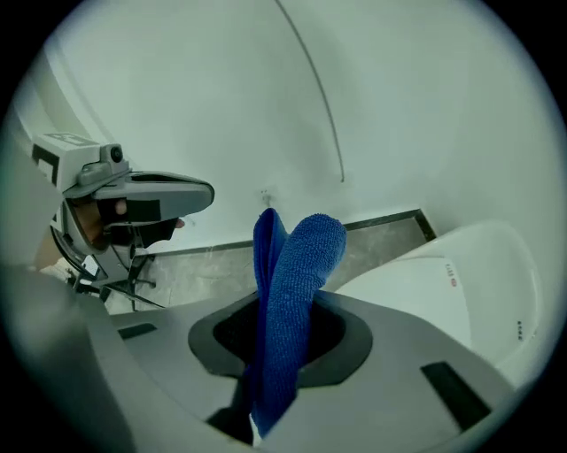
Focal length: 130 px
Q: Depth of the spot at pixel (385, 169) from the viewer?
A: 47.5 cm
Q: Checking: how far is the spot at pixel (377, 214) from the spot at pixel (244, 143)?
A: 78.2 cm
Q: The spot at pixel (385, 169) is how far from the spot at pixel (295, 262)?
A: 63.7 cm
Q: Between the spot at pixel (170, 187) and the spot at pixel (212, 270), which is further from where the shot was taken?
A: The spot at pixel (212, 270)
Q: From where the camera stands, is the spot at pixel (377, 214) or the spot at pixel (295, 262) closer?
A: The spot at pixel (295, 262)
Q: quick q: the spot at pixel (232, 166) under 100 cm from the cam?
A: Yes
